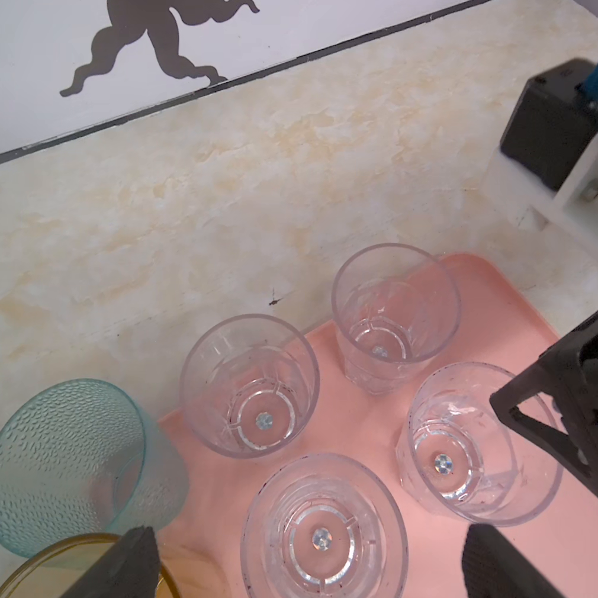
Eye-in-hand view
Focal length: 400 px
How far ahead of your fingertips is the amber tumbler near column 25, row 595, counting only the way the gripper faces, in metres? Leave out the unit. 0.036
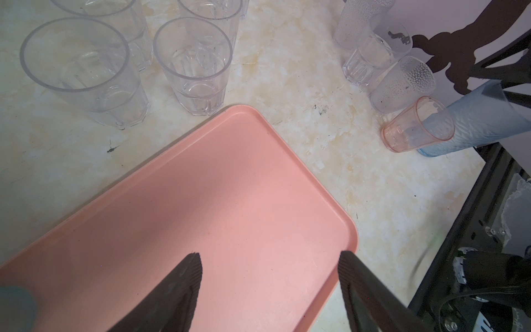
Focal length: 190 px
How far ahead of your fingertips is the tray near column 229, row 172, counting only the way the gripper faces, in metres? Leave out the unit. 0.166
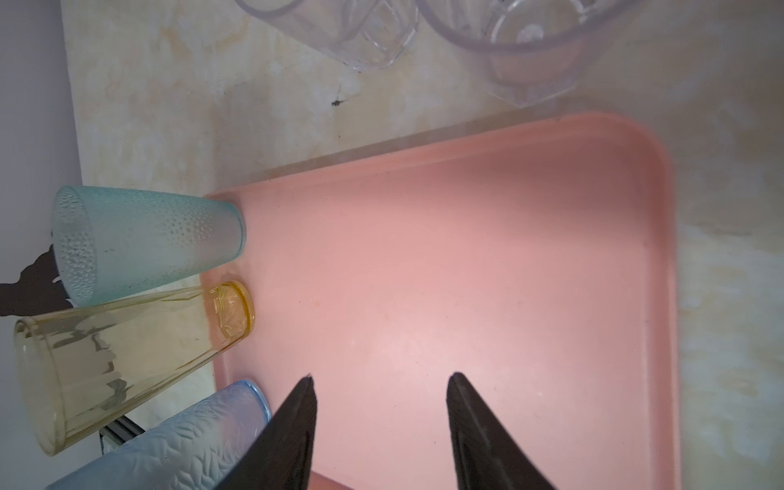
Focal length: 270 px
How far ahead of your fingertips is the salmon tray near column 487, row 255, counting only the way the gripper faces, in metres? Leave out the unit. 0.085
